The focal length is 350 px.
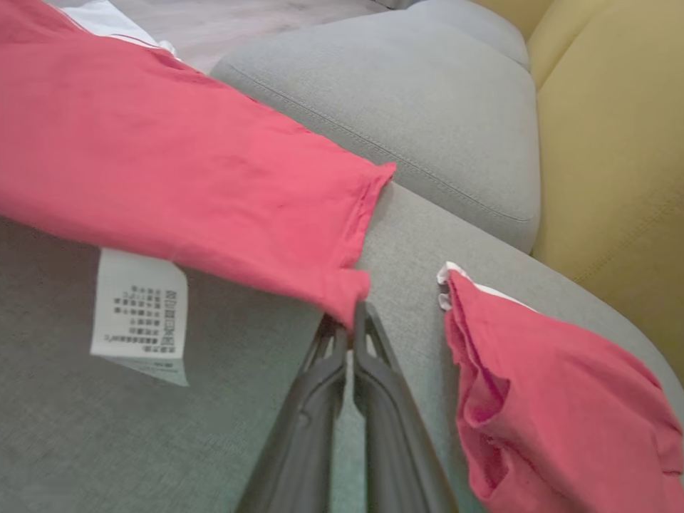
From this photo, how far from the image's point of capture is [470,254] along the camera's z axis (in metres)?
0.311

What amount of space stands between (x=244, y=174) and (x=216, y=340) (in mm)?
117

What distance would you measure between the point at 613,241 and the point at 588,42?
0.864m

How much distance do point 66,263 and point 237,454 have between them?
0.125 metres

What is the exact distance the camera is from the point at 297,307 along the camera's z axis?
0.641ft

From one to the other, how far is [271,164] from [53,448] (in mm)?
204

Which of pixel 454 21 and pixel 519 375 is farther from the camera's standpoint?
pixel 454 21

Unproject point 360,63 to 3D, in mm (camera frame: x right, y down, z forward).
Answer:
(30, -317, 600)

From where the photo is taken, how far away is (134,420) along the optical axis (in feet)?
0.449

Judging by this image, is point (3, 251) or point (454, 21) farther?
point (454, 21)

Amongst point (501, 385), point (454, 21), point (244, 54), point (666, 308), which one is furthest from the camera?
point (454, 21)

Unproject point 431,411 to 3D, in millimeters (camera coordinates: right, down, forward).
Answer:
(48, 83, 182)

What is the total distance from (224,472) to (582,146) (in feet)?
2.431

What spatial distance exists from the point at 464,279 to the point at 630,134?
0.466 metres

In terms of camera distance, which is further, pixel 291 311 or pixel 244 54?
pixel 244 54

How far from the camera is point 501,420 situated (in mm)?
132

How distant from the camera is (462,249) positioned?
31.0 centimetres

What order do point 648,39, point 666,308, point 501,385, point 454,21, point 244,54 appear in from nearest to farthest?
point 501,385 → point 666,308 → point 244,54 → point 648,39 → point 454,21

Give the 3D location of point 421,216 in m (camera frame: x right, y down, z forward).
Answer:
(0.073, -0.037, 0.329)

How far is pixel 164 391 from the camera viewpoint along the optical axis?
5.80 inches

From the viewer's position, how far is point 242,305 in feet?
0.612

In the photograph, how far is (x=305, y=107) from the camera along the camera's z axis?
50.1cm

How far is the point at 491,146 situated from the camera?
1.868 feet
